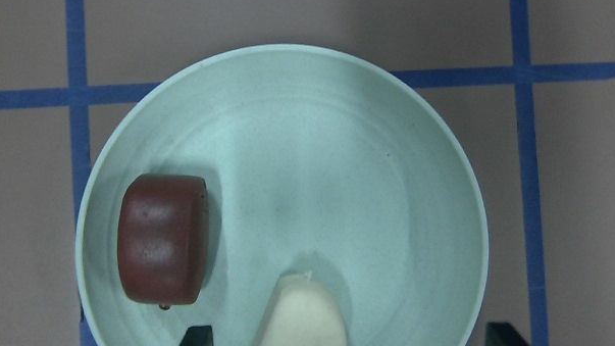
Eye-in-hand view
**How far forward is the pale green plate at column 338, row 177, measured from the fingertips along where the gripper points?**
96 millimeters

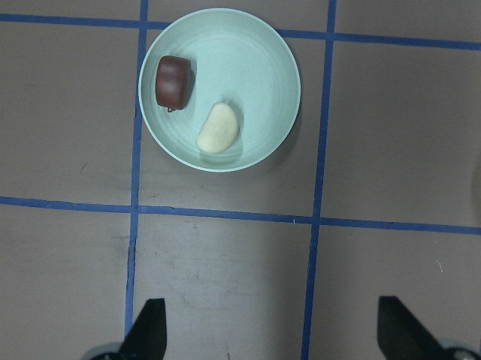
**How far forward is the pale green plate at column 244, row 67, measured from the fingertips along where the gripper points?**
307 millimeters

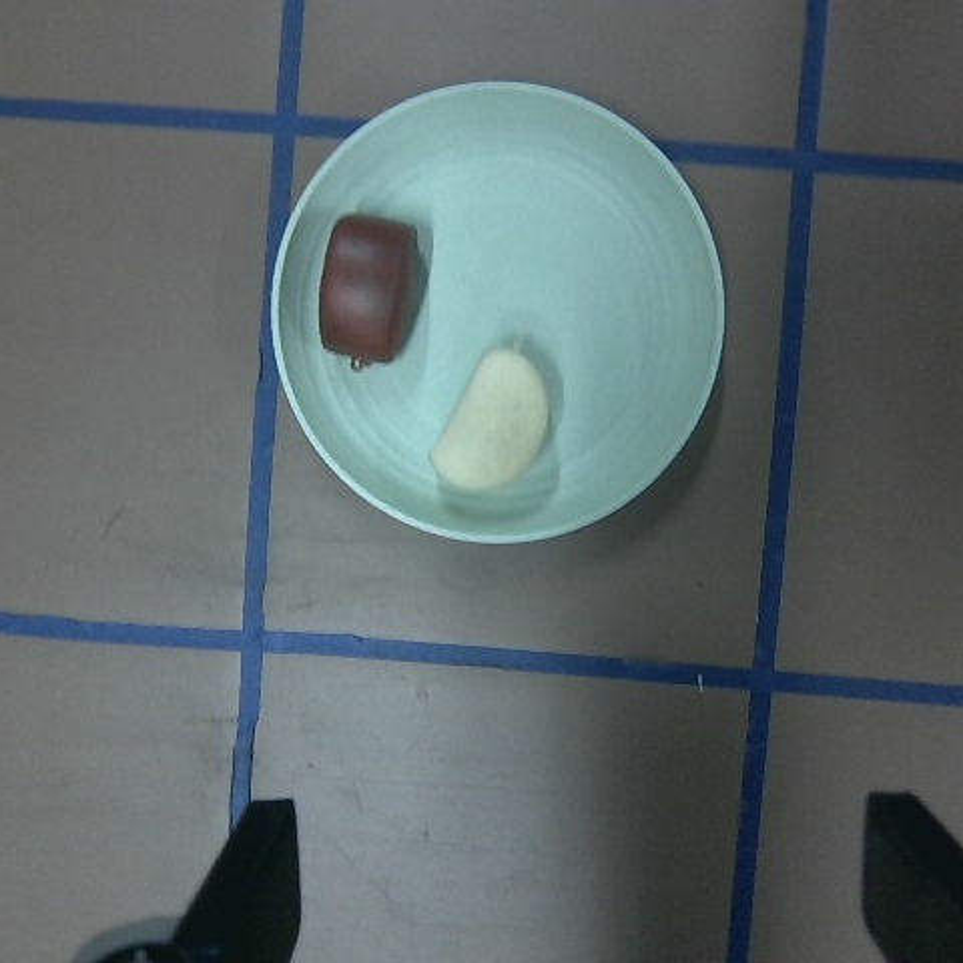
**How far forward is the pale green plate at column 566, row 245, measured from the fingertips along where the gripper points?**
284 millimeters

